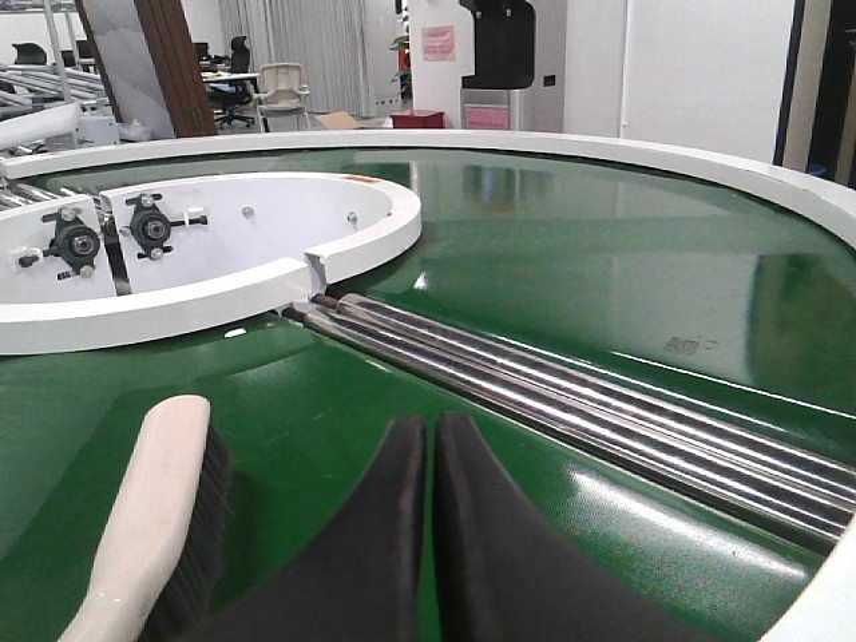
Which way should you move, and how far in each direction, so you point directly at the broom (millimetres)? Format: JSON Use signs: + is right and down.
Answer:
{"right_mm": -120, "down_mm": 121}
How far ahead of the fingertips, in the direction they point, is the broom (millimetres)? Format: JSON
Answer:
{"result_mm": 136}
